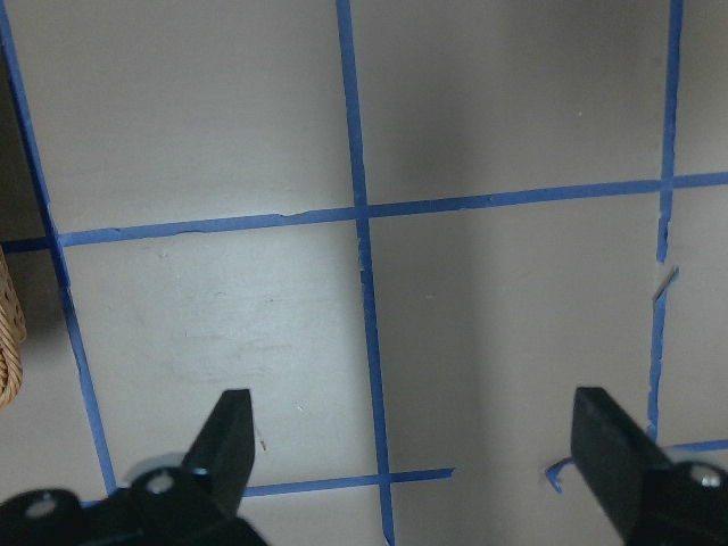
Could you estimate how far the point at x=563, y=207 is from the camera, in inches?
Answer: about 16.3 in
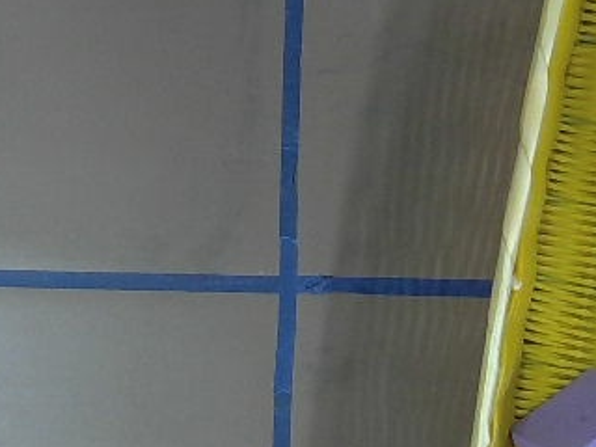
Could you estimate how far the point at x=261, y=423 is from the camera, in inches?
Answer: about 19.1 in
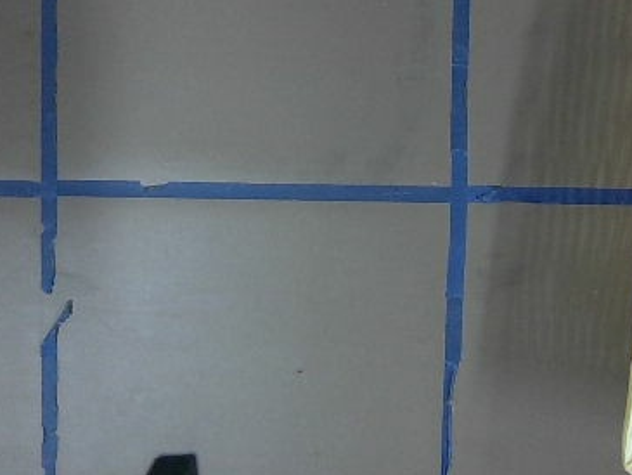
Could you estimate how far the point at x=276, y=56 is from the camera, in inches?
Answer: about 18.3 in
